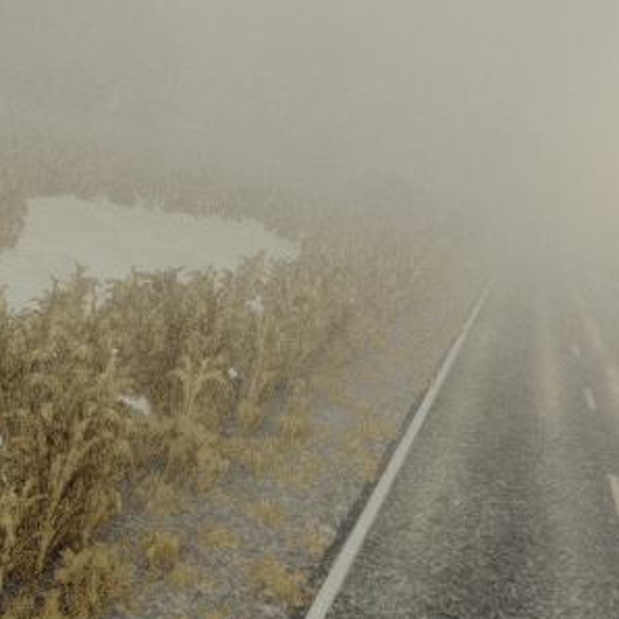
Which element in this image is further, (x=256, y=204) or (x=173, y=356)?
(x=256, y=204)

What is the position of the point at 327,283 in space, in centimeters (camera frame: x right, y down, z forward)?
(46, -62, 1546)

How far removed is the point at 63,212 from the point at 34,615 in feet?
71.9

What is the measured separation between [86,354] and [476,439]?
290 inches

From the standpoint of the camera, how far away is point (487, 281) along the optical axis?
111 ft

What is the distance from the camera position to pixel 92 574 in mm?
6060

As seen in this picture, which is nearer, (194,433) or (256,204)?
(194,433)

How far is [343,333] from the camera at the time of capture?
15.2 metres

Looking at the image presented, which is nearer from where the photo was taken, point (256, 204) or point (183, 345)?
point (183, 345)

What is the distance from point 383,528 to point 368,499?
718 millimetres

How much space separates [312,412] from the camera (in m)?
11.9

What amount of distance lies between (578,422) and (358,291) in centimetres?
894

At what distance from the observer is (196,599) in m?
6.79

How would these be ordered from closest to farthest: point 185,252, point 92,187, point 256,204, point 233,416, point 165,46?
point 233,416
point 185,252
point 92,187
point 256,204
point 165,46

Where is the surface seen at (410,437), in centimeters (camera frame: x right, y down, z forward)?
(179, 221, 1155)

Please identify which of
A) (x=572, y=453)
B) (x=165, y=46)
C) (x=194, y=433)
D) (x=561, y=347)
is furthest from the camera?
(x=165, y=46)

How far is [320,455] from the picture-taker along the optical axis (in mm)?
10395

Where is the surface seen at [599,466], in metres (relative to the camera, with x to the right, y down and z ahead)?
(5.45, 2.93, 12.15)

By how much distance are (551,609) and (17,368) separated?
659cm

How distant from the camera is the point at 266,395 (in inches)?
472
